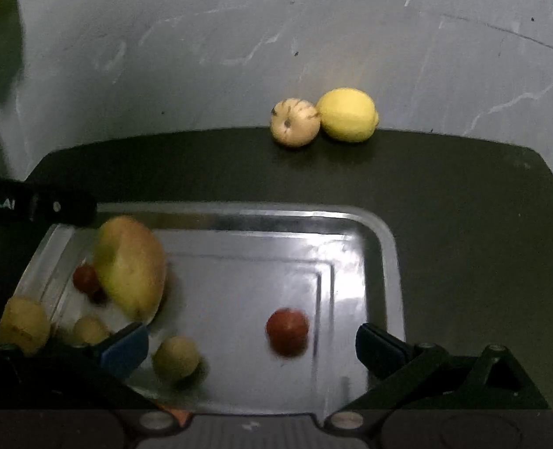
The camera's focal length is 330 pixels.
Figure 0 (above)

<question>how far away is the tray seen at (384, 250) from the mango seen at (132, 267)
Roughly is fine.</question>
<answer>I get 0.17 m.</answer>
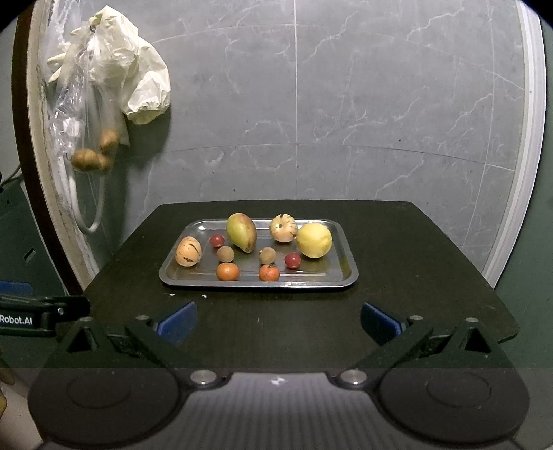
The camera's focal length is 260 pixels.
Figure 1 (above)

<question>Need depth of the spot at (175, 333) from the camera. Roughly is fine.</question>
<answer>About 0.10 m from the camera.</answer>
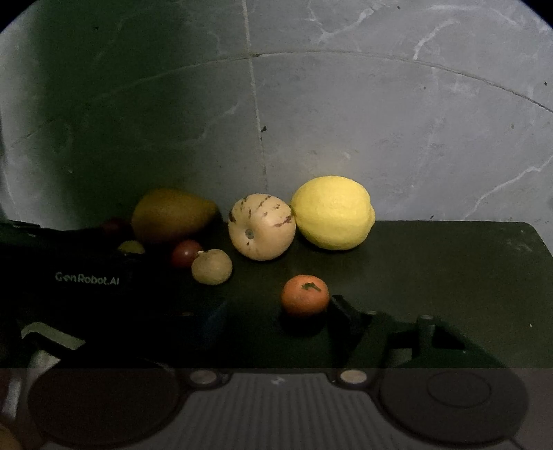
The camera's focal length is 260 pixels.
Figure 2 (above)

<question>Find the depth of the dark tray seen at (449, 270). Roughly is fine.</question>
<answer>It's 0.17 m away.</answer>
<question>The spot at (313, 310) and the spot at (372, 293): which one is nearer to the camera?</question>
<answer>Looks like the spot at (313, 310).</answer>
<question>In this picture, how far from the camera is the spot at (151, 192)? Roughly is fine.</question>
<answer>0.19 m, roughly.</answer>
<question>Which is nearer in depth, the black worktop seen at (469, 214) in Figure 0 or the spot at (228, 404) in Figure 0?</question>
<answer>It's the spot at (228, 404) in Figure 0.</answer>
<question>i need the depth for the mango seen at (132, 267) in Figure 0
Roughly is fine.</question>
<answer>Looks like 0.19 m.</answer>
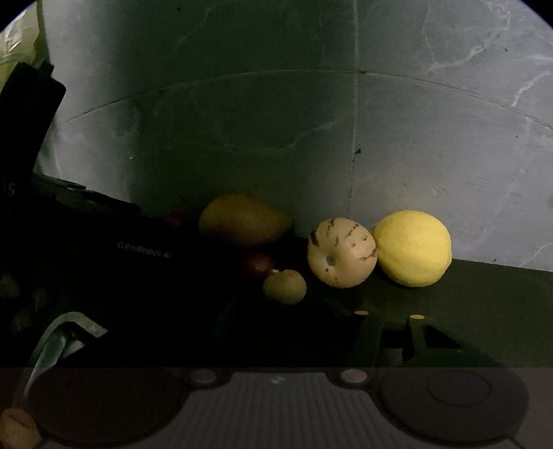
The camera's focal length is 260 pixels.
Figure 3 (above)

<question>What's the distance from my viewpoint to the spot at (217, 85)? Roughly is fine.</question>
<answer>The spot at (217, 85) sits about 0.15 m away.</answer>
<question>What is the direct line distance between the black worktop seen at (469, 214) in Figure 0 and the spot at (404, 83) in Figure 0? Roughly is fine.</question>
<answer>It comes to 0.14 m.</answer>
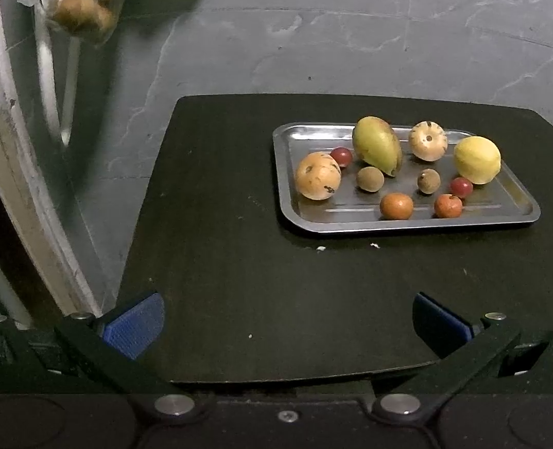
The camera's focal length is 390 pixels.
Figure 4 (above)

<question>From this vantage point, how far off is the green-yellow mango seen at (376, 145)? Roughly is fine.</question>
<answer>That's 0.39 m.</answer>
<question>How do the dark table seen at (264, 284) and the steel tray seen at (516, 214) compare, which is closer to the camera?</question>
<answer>The dark table, it seems.</answer>
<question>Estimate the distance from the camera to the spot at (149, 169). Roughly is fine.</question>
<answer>0.64 m from the camera.</answer>
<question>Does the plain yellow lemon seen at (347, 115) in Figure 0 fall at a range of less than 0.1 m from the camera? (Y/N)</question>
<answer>N</answer>
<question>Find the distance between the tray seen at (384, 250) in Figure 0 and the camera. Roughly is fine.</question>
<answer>Its depth is about 0.22 m.</answer>
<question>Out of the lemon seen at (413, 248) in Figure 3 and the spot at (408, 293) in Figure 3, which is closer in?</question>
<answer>The lemon seen at (413, 248) in Figure 3 is nearer.</answer>
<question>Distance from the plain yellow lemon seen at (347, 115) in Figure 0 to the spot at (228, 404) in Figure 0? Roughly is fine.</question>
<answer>I'd say 0.25 m.</answer>
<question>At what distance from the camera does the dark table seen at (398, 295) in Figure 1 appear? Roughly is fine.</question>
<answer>It's about 0.34 m away.</answer>
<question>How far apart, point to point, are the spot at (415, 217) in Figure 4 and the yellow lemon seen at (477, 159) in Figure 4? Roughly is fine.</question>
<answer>Roughly 0.11 m.</answer>
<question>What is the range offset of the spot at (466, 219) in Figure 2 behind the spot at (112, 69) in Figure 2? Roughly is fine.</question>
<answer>The spot at (466, 219) in Figure 2 sits 0.07 m further back.</answer>
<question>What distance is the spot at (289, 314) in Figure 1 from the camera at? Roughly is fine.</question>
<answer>Depth: 0.32 m.</answer>
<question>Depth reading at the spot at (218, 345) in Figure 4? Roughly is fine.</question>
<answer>Close to 0.25 m.</answer>
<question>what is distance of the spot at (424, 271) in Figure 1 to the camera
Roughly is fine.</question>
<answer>Estimated at 0.38 m.</answer>
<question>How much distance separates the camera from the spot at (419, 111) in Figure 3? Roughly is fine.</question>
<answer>It's about 0.12 m away.</answer>
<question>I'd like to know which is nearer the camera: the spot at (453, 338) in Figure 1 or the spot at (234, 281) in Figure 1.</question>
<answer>Should be the spot at (453, 338) in Figure 1.</answer>
